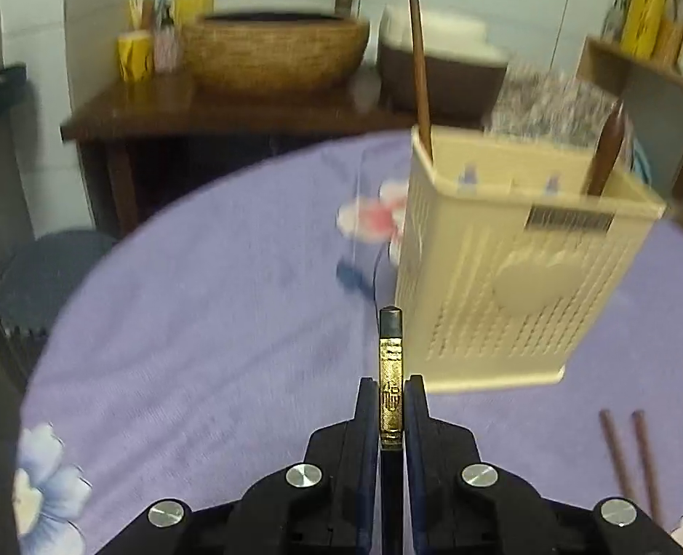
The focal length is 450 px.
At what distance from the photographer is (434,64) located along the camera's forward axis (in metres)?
0.66

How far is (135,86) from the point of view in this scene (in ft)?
2.78

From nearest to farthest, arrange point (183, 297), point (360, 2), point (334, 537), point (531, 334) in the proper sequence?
point (334, 537), point (531, 334), point (183, 297), point (360, 2)

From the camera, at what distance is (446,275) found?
22.8 cm

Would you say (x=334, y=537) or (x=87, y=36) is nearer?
(x=334, y=537)

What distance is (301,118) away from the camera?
723 mm

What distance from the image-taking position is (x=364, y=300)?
1.160 ft

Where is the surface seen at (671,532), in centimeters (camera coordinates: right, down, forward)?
(21.0, 17.0, 19.6)

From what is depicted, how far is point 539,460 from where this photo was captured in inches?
9.78

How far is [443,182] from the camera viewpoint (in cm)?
19.5

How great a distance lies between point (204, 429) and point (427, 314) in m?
0.15

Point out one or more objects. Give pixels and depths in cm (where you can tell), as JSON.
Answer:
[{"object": "table", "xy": [217, 326], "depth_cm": 32.2}, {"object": "black chopstick", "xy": [390, 362]}, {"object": "beige basket", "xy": [506, 289], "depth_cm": 23.5}]

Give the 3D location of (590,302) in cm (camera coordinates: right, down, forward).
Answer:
(15.6, 1.6, 25.0)

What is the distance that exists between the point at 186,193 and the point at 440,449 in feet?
3.43

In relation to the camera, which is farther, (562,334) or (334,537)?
(562,334)

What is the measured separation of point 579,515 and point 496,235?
6.50 inches

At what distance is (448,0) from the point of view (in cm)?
100.5

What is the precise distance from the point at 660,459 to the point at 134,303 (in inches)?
16.47
